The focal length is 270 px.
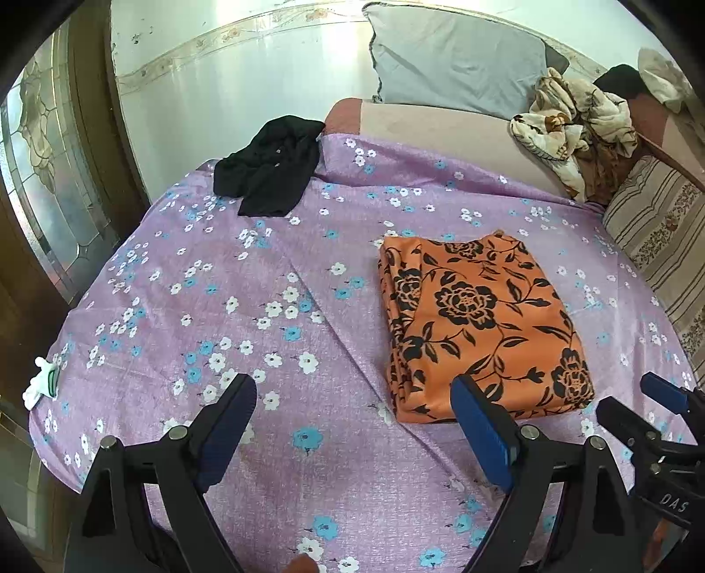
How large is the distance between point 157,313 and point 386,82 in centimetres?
79.1

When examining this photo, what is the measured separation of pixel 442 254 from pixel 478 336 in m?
0.143

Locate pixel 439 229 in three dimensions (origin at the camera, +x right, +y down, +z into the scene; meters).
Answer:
(0.164, -0.137, 0.474)

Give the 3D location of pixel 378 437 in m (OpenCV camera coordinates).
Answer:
(0.025, 0.126, 0.229)

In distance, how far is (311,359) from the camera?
0.294m

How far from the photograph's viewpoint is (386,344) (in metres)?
0.304

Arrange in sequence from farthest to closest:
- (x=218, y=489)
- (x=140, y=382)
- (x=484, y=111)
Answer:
(x=484, y=111), (x=140, y=382), (x=218, y=489)

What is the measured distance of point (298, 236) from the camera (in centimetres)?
46.5

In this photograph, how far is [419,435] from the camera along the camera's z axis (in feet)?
0.735

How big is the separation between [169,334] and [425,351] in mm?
330

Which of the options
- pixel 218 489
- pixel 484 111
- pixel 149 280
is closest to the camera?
pixel 218 489

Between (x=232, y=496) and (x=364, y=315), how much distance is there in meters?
0.256

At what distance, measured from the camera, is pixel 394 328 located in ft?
0.918

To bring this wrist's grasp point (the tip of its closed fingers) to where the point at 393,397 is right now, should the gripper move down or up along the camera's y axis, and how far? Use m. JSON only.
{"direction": "down", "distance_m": 0.055}

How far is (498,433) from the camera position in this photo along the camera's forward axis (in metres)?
0.070

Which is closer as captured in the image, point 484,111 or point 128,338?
point 128,338

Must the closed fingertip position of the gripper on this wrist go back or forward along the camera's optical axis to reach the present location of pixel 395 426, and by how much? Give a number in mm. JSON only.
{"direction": "forward", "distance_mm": 105}

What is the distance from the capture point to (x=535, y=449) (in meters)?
0.058

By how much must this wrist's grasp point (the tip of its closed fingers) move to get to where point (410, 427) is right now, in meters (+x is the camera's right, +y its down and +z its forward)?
(0.056, 0.083, 0.100)

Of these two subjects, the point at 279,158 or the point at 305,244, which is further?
the point at 279,158

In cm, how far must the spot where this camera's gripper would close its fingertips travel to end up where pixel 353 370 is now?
15.8

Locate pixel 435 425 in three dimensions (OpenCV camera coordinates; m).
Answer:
(0.081, 0.118, 0.231)

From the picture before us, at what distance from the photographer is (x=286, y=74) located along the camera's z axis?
2.092 feet

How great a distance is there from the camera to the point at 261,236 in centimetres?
47.0

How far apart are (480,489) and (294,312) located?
0.295 metres

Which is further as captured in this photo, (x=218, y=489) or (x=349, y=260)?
(x=349, y=260)

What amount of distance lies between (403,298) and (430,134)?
1.646ft
